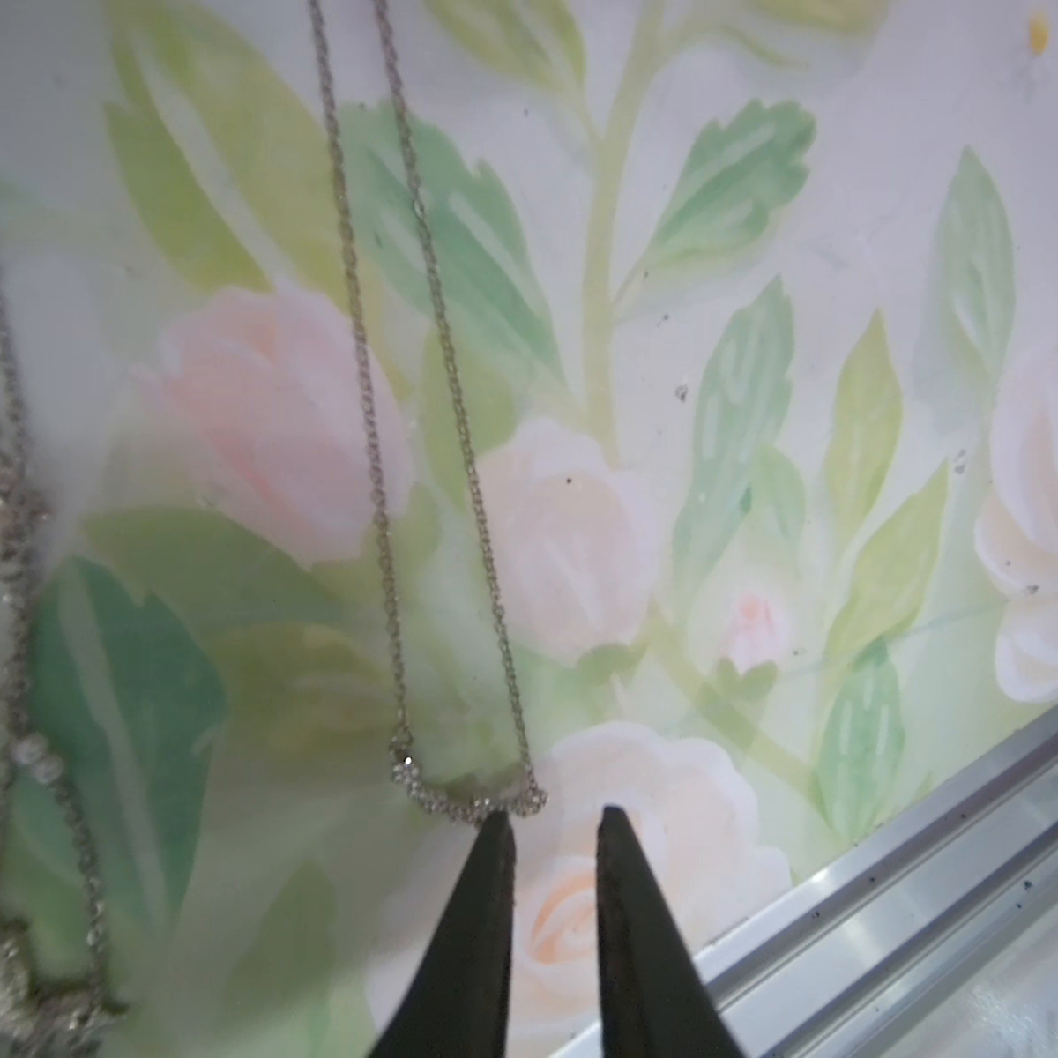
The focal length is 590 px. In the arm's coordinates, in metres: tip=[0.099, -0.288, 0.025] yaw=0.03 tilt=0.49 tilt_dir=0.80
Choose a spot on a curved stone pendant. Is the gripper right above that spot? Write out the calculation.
Curved stone pendant: at (11, 1011)
Where the gripper would land: (525, 782)
Offset right in the image ≈ -0.077 m
Offset up in the image ≈ -0.014 m
Image right, in the arm's axes = (cos(yaw), sin(yaw)) = (cos(0.03), sin(0.03)) = (1.000, 0.030)
Image up, in the arm's axes = (-sin(yaw), cos(yaw)) = (-0.030, 1.000)
Move = offset right × image right + offset up × image up = -0.077 × (1.000, 0.030) + (-0.014) × (-0.030, 1.000) = (-0.077, -0.016) m
Target = tip + move = (0.099, -0.288) + (-0.077, -0.016) = (0.022, -0.304) m
Distance to move = √((-0.077)² + (-0.016)²) = 0.079 m
Lined up (within 0.02 m)? 0.079 ≥ 0.02, so no
